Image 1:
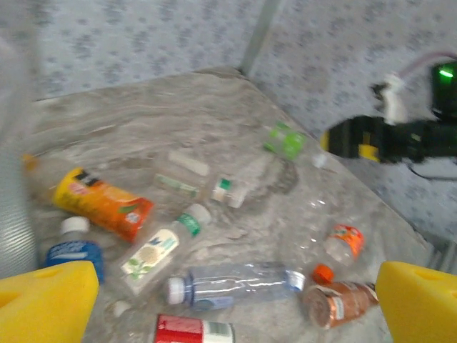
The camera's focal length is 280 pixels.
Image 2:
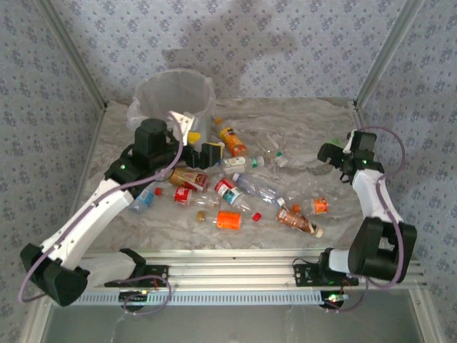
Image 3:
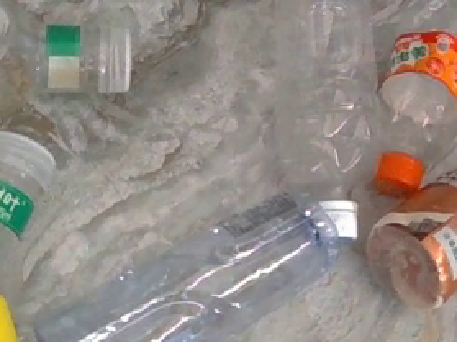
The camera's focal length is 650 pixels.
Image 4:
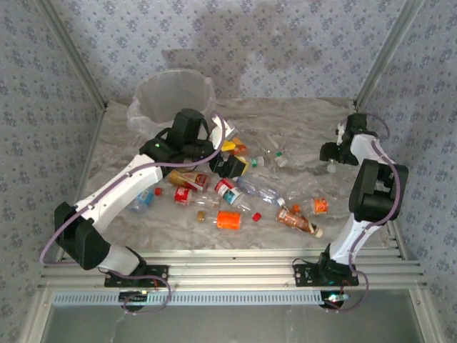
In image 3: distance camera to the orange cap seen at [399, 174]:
0.401 meters.
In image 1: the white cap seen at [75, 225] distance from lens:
0.356 meters.
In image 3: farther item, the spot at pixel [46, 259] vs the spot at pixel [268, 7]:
The spot at pixel [268, 7].
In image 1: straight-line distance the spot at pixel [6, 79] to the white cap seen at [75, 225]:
0.241 meters.
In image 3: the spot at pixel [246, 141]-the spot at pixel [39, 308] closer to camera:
The spot at pixel [39, 308].
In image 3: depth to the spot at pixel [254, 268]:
0.339 meters.
